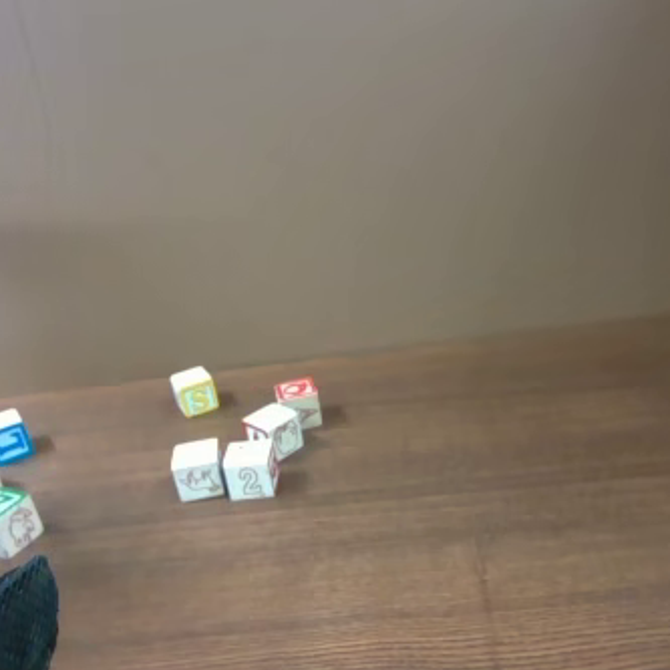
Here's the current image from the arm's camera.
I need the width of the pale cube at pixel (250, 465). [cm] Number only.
3.5
